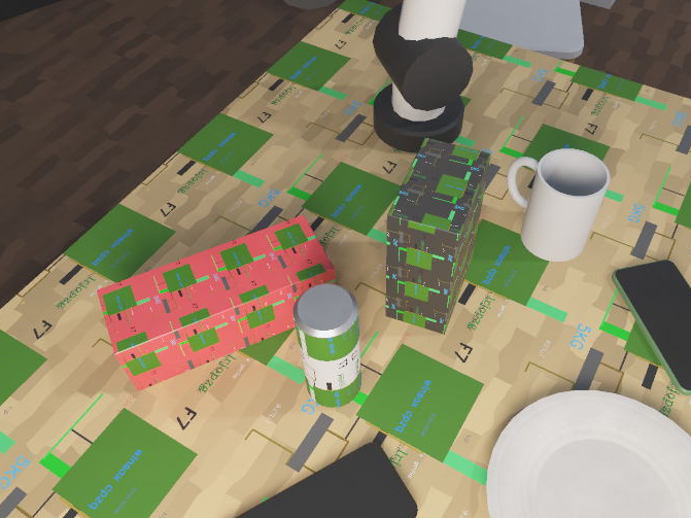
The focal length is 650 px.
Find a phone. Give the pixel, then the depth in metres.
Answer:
(679, 327), 0.641 metres

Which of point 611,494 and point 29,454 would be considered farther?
point 29,454

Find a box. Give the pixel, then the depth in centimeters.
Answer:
[212, 301], 60.7 centimeters

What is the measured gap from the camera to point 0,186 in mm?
1964

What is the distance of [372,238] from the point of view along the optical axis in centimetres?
74.1

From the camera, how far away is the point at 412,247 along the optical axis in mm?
570

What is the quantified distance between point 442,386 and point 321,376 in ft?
0.43

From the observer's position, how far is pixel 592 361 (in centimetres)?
63.1

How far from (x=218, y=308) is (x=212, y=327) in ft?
0.07

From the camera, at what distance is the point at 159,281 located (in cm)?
62.4

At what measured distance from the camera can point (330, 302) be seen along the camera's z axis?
1.725ft

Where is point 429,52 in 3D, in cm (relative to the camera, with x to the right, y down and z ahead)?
(9.3, -22.9, 71.4)

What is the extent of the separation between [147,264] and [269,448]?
265 millimetres

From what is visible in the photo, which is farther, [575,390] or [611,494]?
[575,390]

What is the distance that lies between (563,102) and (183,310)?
587 mm

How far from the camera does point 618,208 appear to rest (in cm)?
75.4

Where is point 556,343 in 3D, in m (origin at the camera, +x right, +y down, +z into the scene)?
(0.212, 0.085, 0.645)

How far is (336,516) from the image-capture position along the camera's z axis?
543 millimetres
